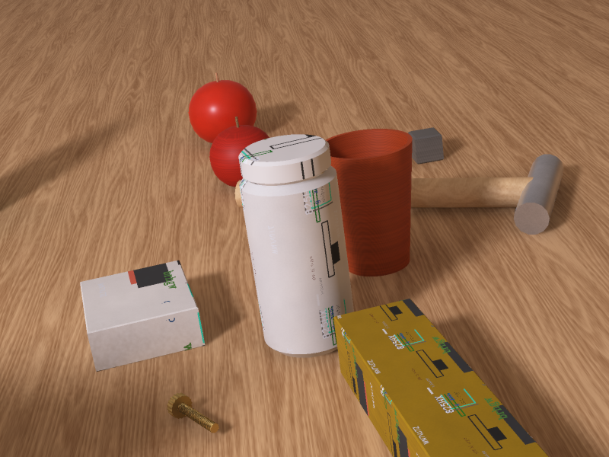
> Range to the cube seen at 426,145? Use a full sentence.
The distance between the lens and the cube seen at 426,145 is 0.961 meters.
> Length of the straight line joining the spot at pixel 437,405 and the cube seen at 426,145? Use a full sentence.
Measured point to point, the spot at pixel 437,405 and the cube seen at 426,145 are 0.484 meters apart.
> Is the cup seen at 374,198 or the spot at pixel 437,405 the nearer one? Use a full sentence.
Out of the cup seen at 374,198 and the spot at pixel 437,405, closest to the camera is the spot at pixel 437,405.
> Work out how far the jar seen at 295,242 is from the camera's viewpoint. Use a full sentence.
From the viewpoint of this photo, the jar seen at 295,242 is 0.616 meters away.
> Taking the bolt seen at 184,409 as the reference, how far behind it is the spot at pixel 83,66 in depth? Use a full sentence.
The depth of the spot at pixel 83,66 minus the depth of the bolt seen at 184,409 comes out to 1.005 meters.
